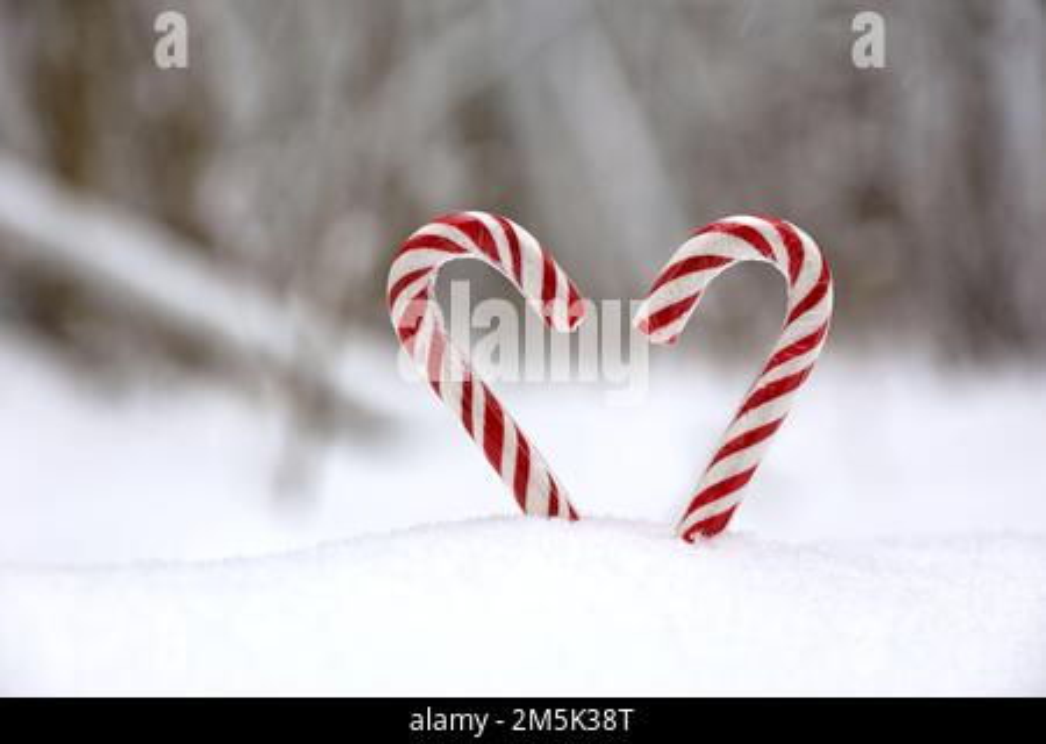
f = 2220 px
Quick check: width of the red and white striped candy cane at pixel (x=779, y=363) (inches)?
2.0 inches.

For this image, determine the depth of the red and white striped candy cane at pixel (x=779, y=363). Report lengths in inches.
23.7 inches.

